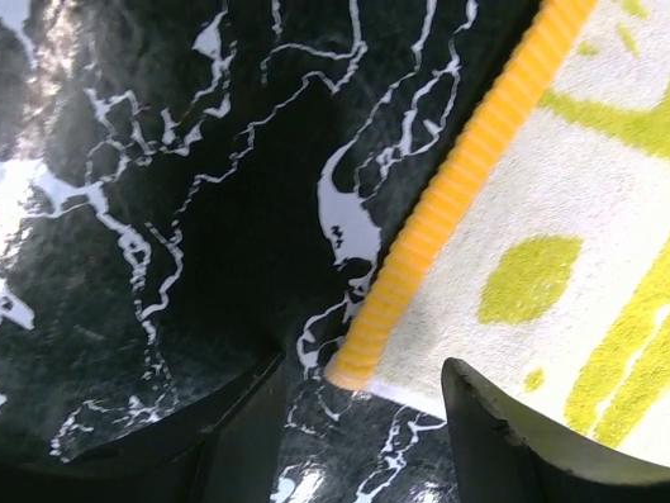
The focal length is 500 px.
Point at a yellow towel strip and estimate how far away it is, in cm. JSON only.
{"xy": [507, 107], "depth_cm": 13.3}
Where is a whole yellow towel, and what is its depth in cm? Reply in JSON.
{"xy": [599, 279], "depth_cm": 17.4}
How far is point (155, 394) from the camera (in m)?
0.14
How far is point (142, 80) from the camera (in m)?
0.11
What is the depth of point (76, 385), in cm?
13.6
